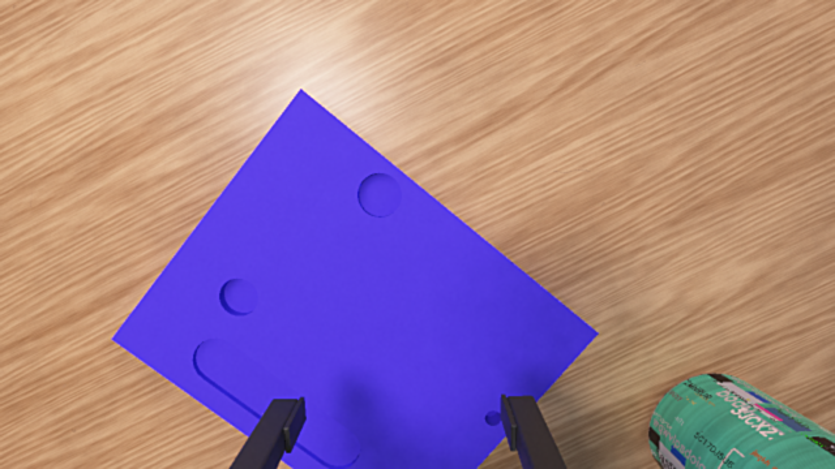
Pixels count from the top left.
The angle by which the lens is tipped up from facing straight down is 7 degrees.
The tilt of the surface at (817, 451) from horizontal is 90 degrees.
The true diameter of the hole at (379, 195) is 0.023 m.
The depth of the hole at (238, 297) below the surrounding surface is 0.006 m.
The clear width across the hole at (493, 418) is 0.009 m.
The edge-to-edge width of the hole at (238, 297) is 0.021 m.
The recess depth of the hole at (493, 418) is 0.009 m.
